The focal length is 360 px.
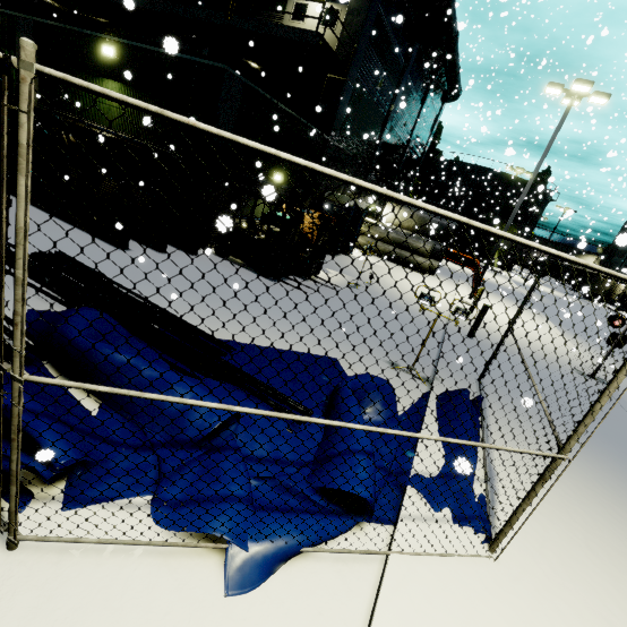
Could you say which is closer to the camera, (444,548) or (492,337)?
(444,548)

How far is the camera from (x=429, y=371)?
8510 millimetres

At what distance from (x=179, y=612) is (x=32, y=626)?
0.91m

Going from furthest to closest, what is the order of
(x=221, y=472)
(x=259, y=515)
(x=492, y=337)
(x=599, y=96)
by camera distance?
(x=599, y=96) → (x=492, y=337) → (x=221, y=472) → (x=259, y=515)

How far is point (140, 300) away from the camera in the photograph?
698 centimetres

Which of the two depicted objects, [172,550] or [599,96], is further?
[599,96]

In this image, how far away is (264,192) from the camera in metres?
3.11

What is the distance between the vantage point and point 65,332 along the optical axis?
14.0 feet

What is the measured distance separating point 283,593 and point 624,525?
5.13 meters

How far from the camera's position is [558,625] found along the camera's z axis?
131 inches

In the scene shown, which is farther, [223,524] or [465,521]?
[465,521]

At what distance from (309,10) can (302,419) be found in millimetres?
19840

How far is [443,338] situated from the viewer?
11.4 meters

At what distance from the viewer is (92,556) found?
2652 mm

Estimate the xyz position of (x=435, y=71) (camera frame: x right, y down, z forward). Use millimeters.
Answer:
(9288, -18524, 28953)

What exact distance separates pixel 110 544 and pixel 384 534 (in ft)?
8.59

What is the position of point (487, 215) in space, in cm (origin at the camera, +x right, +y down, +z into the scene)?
(2462, -1380, 5322)

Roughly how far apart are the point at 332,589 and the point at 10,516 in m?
2.55

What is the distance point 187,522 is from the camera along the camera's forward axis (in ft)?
9.82

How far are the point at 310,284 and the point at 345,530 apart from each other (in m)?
9.31

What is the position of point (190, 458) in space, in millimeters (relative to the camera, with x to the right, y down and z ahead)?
(-1245, 1475, 3557)

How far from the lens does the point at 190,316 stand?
23.1 ft

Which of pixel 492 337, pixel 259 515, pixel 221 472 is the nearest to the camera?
pixel 259 515
